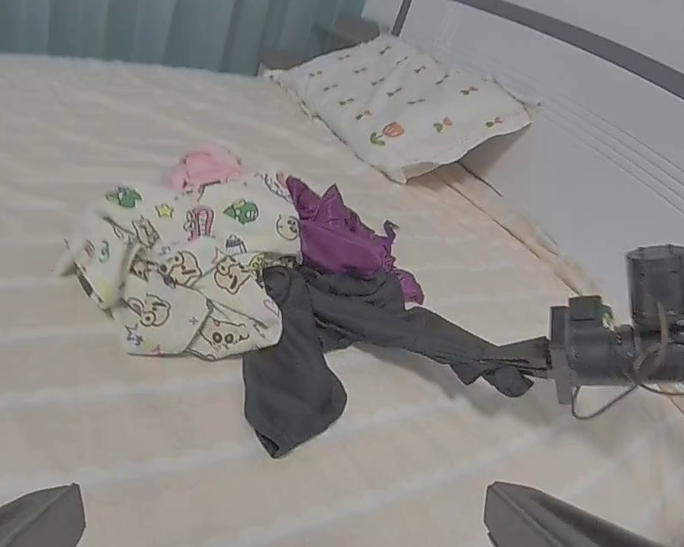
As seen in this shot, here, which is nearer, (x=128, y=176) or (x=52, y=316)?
(x=52, y=316)

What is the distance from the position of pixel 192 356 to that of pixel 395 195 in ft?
1.962

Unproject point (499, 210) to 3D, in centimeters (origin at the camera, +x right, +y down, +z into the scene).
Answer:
(36.4, -14.4, 101.7)

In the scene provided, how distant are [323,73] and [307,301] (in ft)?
3.119

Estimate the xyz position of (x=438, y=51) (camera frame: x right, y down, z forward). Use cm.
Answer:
(29.5, -64.6, 123.2)

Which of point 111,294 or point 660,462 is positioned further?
point 660,462

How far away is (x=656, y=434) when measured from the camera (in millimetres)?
583

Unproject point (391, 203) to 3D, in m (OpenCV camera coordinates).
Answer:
(0.096, -0.134, 0.862)

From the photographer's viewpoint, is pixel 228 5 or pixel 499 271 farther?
pixel 228 5

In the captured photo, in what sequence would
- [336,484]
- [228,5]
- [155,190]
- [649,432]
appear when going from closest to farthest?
[336,484] → [155,190] → [649,432] → [228,5]

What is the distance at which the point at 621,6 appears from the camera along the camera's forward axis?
784 millimetres

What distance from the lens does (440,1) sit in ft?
3.986

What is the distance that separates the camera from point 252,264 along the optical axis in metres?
0.471

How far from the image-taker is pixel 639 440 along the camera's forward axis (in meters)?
0.559

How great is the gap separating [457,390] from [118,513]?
0.383 metres

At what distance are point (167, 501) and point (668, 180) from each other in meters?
0.919

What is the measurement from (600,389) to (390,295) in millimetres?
367

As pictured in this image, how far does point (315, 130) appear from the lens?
107.0cm

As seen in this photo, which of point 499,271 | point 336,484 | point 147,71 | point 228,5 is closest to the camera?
point 336,484

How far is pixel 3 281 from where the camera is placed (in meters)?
0.393

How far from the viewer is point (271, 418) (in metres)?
0.386

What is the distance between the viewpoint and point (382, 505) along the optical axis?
367 millimetres

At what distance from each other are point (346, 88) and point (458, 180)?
1.274 ft
